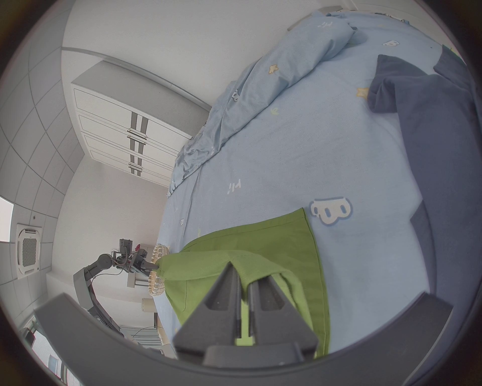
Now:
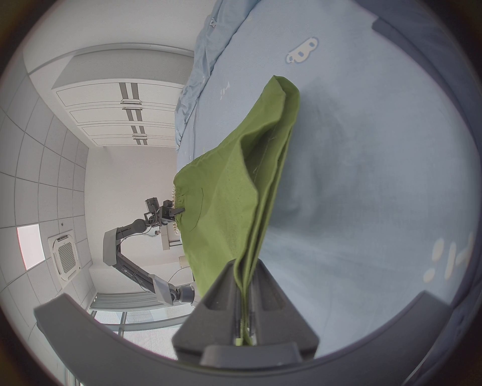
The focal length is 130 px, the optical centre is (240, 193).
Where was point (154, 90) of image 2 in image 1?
[162, 132]
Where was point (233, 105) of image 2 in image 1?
[241, 215]
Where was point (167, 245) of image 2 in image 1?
[133, 282]
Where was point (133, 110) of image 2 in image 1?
[137, 142]
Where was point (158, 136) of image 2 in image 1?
[153, 172]
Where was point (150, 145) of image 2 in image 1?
[143, 177]
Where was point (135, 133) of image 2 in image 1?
[132, 162]
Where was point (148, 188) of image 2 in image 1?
[129, 219]
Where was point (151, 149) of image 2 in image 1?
[143, 182]
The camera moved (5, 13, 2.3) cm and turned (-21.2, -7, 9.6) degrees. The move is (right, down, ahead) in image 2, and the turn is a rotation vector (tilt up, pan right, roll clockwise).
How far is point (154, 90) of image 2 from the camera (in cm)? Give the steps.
In image 1: (162, 132)
Lens distortion: too large to triangulate
Estimated depth: about 92.1 cm
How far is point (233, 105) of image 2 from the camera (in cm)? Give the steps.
In image 1: (241, 215)
Lens distortion: too large to triangulate
Estimated depth: about 24.9 cm
